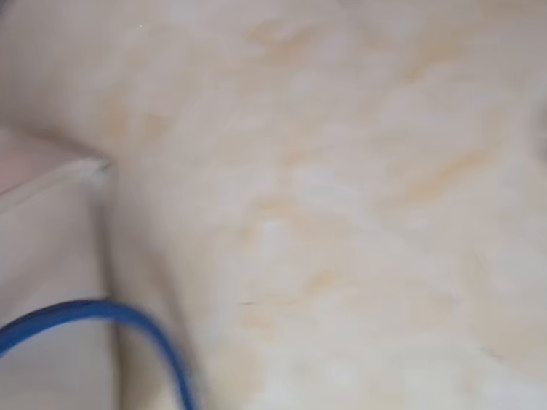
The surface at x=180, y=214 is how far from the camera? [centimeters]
35.0 centimeters

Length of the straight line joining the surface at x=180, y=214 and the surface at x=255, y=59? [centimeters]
11.3 centimeters

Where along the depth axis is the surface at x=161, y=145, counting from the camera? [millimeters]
359 millimeters

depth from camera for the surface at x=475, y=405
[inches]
9.5 inches

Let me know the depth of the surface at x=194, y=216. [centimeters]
34.3 centimeters

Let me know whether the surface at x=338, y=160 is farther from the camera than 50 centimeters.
no

